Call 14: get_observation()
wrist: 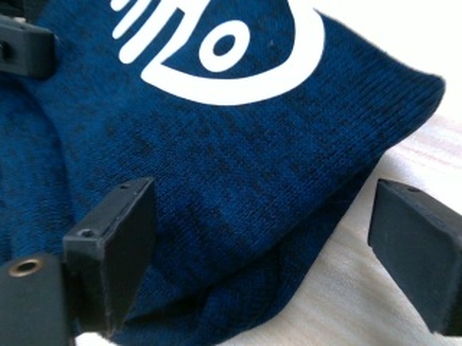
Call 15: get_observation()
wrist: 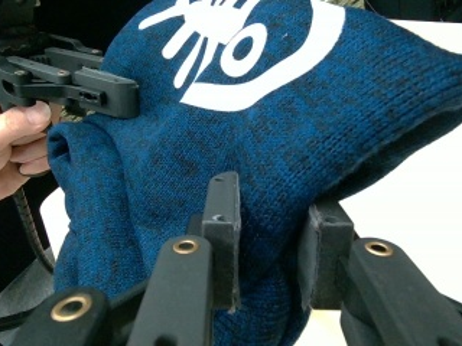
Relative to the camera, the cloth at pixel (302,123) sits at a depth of 8.5 cm.
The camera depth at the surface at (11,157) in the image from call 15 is 23.8 cm.
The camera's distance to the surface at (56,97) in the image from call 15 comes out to 19.6 cm.
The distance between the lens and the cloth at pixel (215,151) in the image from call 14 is 10.4 cm.
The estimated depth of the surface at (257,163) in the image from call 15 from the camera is 9.0 cm.
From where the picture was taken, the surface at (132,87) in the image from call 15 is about 18.4 cm away.
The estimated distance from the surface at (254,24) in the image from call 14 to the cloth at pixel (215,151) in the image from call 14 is 4.8 cm.
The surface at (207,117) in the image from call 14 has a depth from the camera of 10.9 cm.
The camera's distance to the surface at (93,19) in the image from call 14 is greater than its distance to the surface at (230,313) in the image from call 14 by 6.6 cm.
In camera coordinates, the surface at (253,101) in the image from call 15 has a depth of 10.3 cm.
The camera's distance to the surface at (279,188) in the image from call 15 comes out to 8.3 cm.
